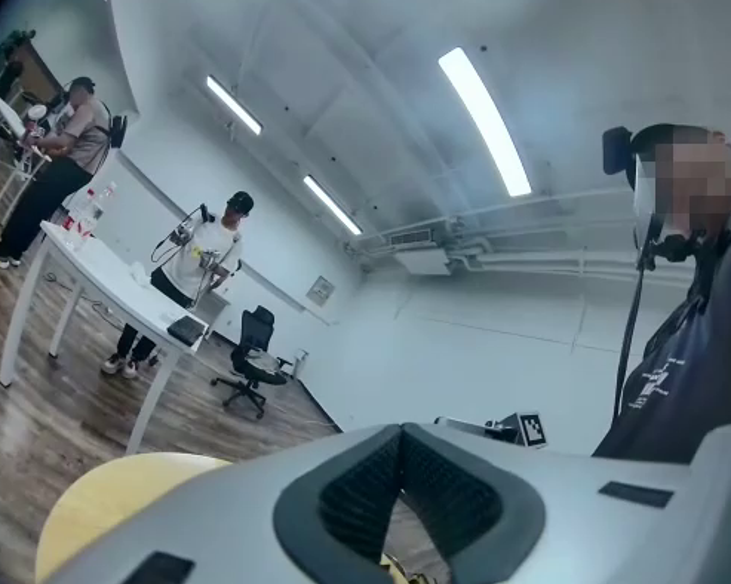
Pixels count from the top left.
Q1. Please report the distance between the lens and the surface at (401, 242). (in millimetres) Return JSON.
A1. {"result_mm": 3956}

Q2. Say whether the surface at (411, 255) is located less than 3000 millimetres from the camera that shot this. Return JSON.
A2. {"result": false}

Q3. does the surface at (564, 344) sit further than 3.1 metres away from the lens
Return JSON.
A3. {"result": false}

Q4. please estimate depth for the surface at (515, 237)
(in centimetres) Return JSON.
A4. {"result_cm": 299.9}

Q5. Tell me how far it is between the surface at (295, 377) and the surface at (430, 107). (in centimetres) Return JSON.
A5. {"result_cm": 606.3}

